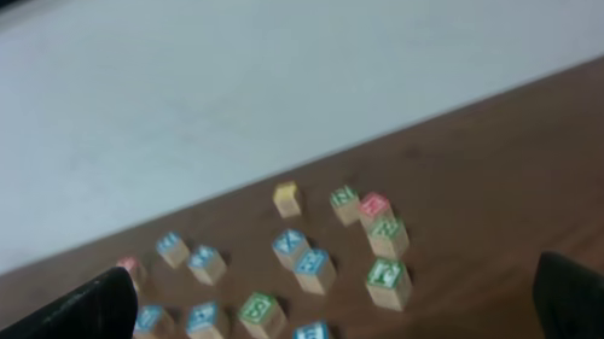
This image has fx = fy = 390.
What's the distance from my viewpoint to the spot at (486, 182)?
I'd estimate 45.4 cm.

What's the z-distance of the spot at (338, 161) from the camera?
The depth is 62.7 cm.

Let me know the depth of the spot at (219, 258).
I'd estimate 50.2 cm.

How much deeper does the spot at (132, 247) sit in the image than the spot at (491, 202)?
Around 22.7 cm, I think.

Distance of the spot at (249, 52) from the lens?
Roughly 56.8 cm from the viewpoint.

If I'm looking through this camera, how far away is the spot at (516, 116)?
Depth: 53.8 cm.

need distance the spot at (249, 52) to the spot at (132, 247)
That's roughly 36.6 cm.

